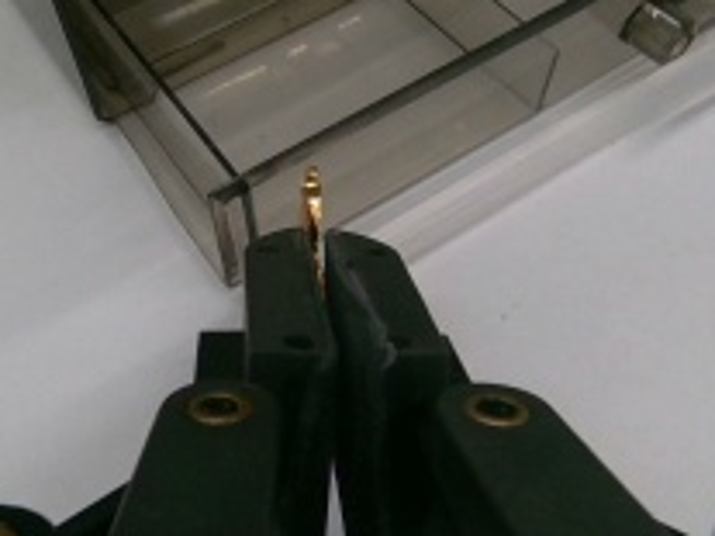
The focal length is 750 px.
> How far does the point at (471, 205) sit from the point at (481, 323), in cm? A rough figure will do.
3 centimetres
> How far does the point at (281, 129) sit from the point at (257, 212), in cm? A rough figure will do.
5 centimetres
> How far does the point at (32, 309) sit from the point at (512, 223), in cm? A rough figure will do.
10 centimetres
